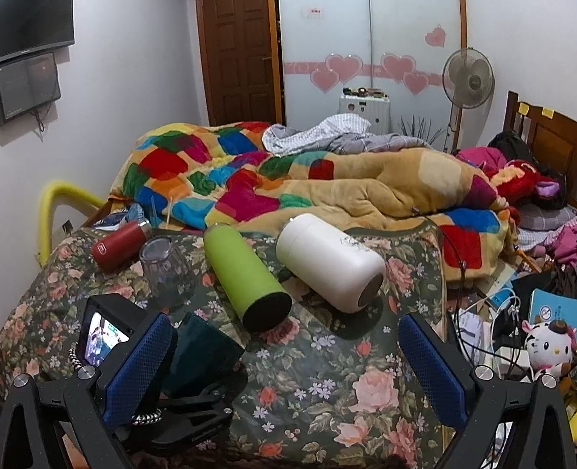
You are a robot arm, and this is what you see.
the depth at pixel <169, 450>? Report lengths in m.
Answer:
0.132 metres
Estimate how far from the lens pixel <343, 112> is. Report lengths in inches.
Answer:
67.8 inches
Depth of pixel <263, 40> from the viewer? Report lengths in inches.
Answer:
86.0 inches
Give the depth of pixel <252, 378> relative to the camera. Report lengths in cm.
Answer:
27.4 centimetres
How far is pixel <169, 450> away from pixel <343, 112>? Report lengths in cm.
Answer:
193.4 centimetres
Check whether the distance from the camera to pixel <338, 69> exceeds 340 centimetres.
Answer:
No
